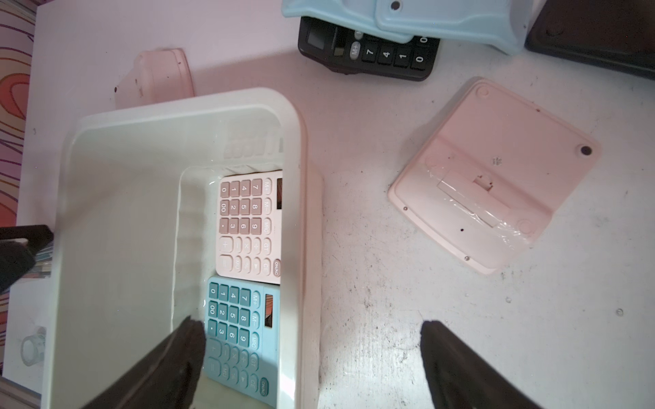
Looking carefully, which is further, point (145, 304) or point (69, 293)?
point (145, 304)

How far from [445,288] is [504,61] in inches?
8.72

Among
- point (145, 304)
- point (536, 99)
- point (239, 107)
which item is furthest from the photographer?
point (145, 304)

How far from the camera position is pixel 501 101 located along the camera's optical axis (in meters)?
0.22

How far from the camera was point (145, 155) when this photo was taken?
0.23 meters

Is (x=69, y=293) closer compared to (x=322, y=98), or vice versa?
(x=69, y=293)

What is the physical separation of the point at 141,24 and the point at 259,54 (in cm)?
24.5

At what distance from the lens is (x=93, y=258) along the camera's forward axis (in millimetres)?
212

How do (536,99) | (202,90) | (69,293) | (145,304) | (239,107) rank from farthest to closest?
1. (202,90)
2. (145,304)
3. (536,99)
4. (69,293)
5. (239,107)

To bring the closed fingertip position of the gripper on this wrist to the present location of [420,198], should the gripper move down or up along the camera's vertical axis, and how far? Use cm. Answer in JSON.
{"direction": "up", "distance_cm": 5.6}

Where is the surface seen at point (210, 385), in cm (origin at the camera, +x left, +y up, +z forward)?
(12.4, -20.1, 27.1)

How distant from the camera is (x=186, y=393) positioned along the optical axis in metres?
0.08

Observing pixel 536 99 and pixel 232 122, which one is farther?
pixel 536 99

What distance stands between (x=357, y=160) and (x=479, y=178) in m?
0.12

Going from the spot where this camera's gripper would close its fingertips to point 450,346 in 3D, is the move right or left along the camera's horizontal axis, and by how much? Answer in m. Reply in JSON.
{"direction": "right", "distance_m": 0.044}

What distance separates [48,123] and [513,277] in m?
0.77

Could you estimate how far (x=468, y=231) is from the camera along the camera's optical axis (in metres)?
0.21

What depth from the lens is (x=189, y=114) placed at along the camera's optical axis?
16.5 centimetres

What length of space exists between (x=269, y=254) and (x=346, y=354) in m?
0.14

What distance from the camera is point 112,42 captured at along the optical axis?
404 mm

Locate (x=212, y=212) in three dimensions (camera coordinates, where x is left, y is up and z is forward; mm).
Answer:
(139, -11, 308)

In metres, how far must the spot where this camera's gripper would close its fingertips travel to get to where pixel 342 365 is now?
0.20

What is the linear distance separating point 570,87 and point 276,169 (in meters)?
0.29

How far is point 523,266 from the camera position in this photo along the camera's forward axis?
0.709 feet

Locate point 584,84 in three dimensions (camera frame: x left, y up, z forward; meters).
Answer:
(-0.247, 0.102, 0.211)

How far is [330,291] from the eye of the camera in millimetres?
265

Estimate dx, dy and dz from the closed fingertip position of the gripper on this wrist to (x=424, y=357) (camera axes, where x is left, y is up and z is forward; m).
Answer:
(-0.045, -0.010, 0.001)
